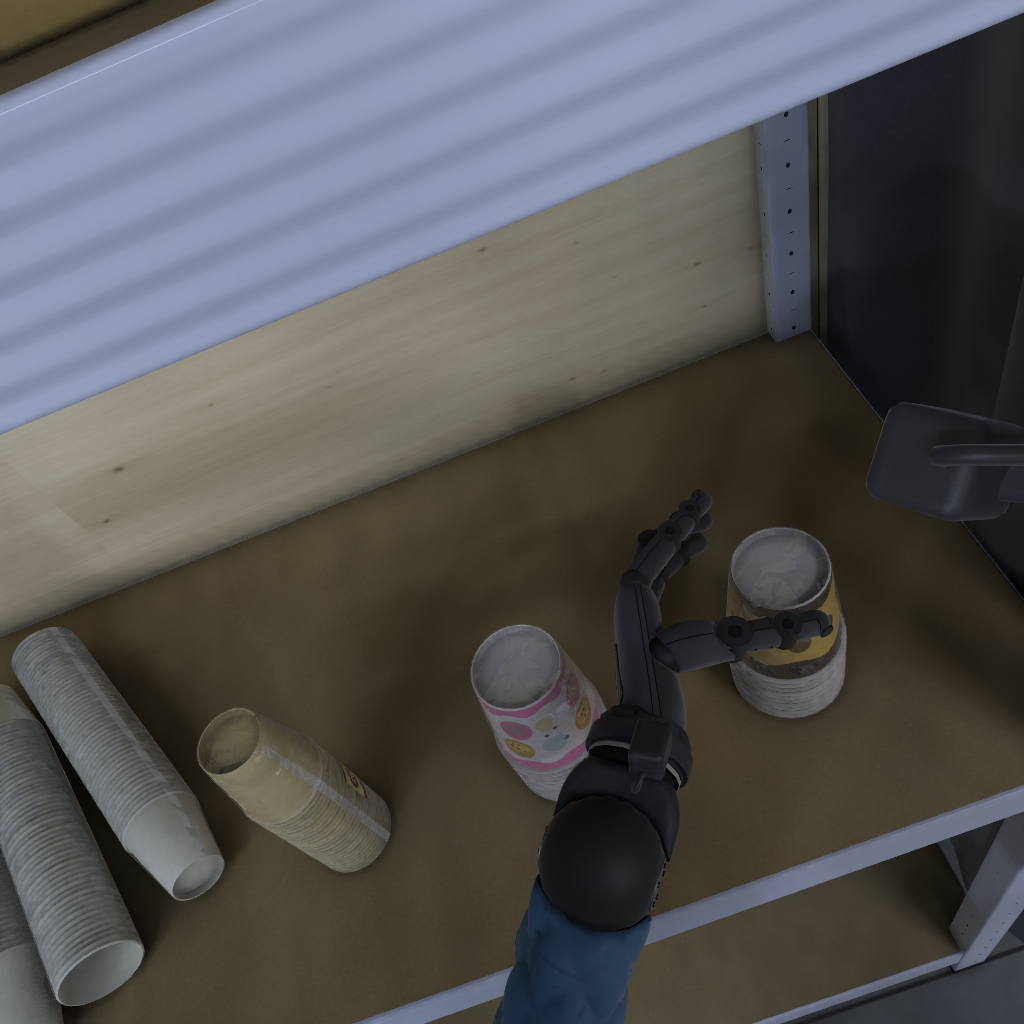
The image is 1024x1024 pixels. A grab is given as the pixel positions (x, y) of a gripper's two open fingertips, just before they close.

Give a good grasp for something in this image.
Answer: [[222, 809], [293, 716]]

